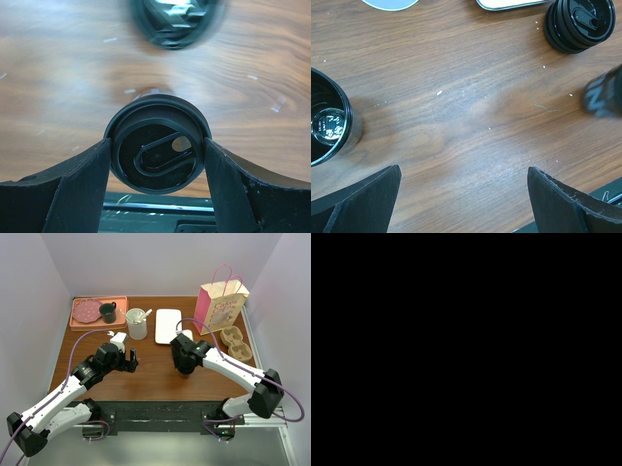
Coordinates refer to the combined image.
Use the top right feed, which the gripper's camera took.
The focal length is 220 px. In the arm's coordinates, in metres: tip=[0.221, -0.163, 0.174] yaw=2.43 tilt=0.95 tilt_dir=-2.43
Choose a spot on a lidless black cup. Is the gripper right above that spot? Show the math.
Lidless black cup: pixel (316, 124)
Where the gripper would land: (444, 162)
Offset right in the picture ≈ -0.153 m
Offset up in the picture ≈ 0.046 m
Picture right, in the arm's axes = (cos(yaw), sin(yaw)) = (cos(2.43), sin(2.43)) = (-0.757, 0.653)
Picture up, in the arm's axes = (-sin(yaw), cos(yaw)) = (-0.653, -0.757)
Move = offset right × picture right + offset up × picture up = -0.153 × (-0.757, 0.653) + 0.046 × (-0.653, -0.757) = (0.086, -0.135) m
New position = tip + move = (0.221, -0.163) + (0.086, -0.135) = (0.307, -0.298) m
Length of the move = √(0.086² + (-0.135)²) = 0.160 m
Lined up (within 0.02 m)? 0.160 ≥ 0.02, so no
